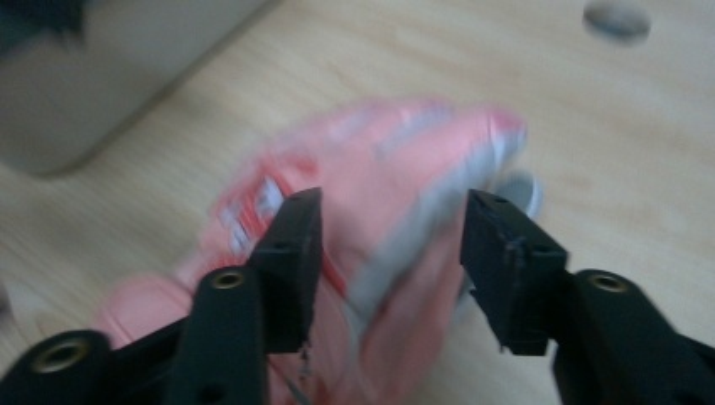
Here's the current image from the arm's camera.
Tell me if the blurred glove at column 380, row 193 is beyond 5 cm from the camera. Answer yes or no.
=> Yes
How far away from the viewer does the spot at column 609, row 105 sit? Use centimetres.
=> 24.7 cm
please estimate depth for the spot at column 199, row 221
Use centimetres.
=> 20.7 cm
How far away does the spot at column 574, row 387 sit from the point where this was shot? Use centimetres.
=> 6.4 cm
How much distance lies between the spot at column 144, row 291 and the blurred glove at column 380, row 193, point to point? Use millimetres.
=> 69 mm
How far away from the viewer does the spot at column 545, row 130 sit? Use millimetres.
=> 237 mm
